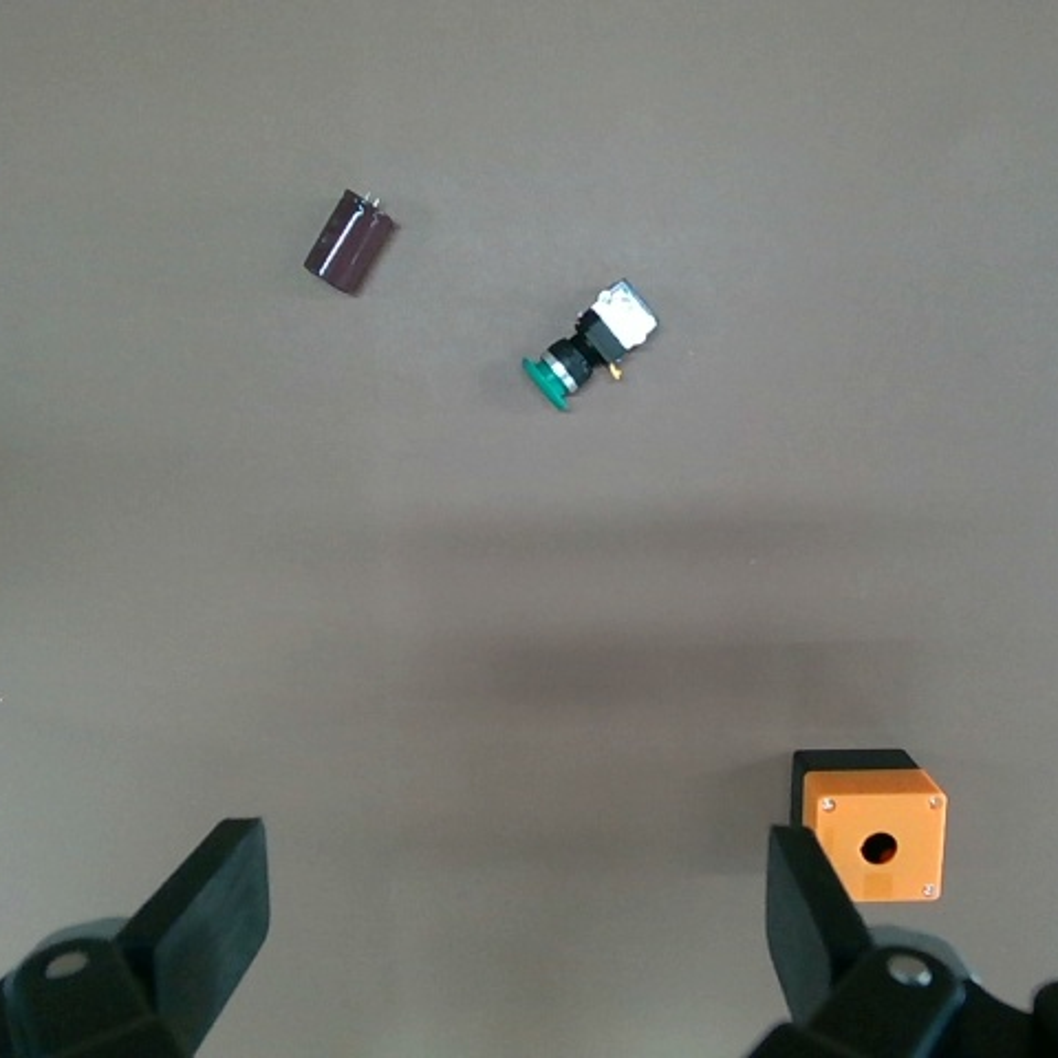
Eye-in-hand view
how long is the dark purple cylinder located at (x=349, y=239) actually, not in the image ~5.3cm
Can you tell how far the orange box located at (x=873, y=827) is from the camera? ~50.4cm
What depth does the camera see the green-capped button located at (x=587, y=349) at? ~49.4cm
